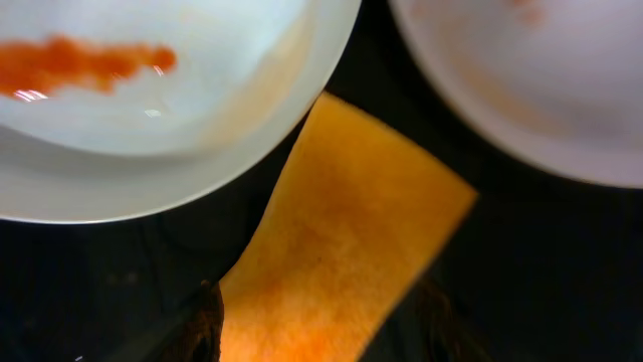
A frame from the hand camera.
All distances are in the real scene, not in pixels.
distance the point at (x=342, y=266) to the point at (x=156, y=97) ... 9cm
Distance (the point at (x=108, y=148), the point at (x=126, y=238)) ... 4cm
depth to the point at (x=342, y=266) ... 12cm
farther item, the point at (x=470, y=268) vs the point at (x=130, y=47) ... The point at (x=470, y=268)
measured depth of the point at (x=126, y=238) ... 13cm
